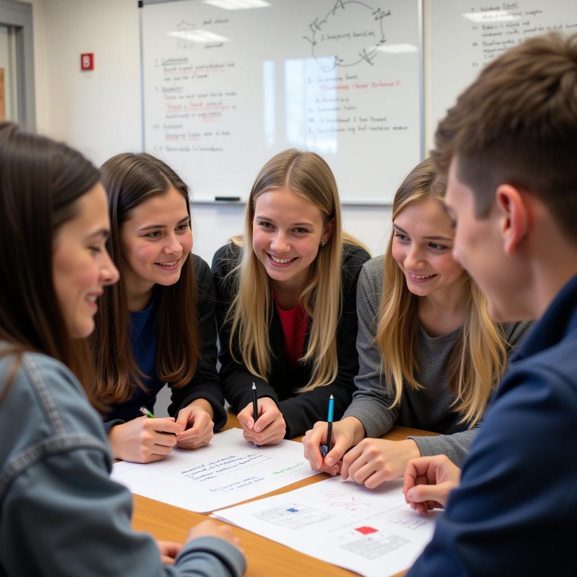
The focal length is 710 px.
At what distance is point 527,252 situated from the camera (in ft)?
2.56

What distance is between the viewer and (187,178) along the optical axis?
4277 millimetres

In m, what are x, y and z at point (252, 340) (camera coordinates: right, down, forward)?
(-0.10, 0.14, 1.98)

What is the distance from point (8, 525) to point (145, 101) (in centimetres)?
400

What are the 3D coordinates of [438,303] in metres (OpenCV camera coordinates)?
(0.37, 0.04, 1.74)

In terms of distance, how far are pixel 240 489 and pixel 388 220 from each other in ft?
8.10

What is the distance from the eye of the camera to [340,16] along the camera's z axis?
3.65 m

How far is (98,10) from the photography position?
4438 millimetres

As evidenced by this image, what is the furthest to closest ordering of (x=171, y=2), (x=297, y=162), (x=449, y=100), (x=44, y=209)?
1. (x=171, y=2)
2. (x=449, y=100)
3. (x=297, y=162)
4. (x=44, y=209)

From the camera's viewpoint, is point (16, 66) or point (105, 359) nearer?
point (105, 359)

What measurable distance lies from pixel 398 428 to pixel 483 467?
101 centimetres

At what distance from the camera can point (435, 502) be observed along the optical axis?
1.20 m

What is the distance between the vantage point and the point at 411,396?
5.71 ft

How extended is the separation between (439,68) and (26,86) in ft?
8.75

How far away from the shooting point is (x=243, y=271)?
6.66 ft

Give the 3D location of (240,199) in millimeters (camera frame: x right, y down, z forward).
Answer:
(-275, -515, 4074)

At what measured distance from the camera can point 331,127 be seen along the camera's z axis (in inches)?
148

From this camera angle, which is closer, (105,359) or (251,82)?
(105,359)

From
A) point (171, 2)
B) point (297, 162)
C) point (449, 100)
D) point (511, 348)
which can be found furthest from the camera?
point (171, 2)

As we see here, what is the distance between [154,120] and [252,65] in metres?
0.76

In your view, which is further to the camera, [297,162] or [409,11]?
[409,11]

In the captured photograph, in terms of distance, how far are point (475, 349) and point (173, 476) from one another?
2.39 feet

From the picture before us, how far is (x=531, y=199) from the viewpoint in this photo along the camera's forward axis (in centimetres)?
77
